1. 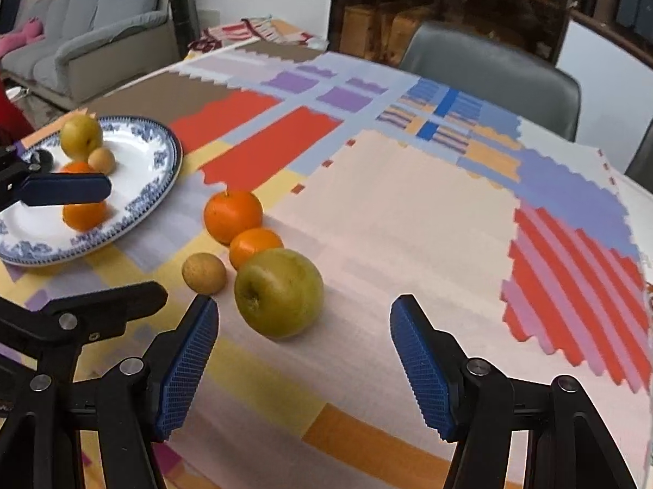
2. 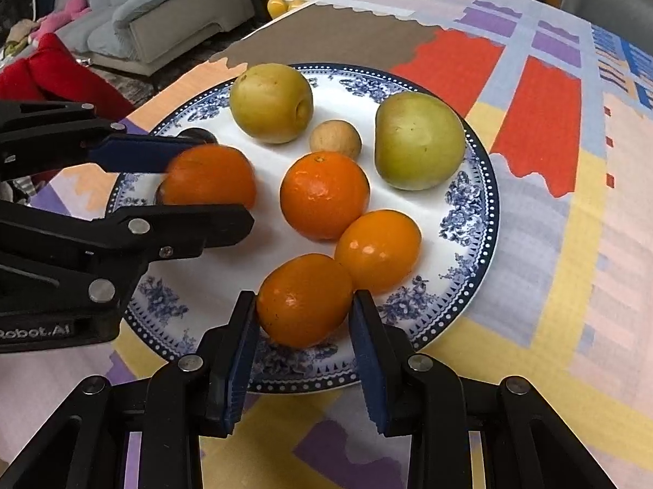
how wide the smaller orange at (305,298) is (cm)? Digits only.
3.5

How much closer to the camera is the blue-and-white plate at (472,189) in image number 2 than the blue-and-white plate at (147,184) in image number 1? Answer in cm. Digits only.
11.0

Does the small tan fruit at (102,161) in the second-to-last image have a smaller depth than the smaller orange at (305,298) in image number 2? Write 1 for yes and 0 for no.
0

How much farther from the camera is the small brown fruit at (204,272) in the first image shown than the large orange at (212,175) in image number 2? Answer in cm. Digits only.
5.7

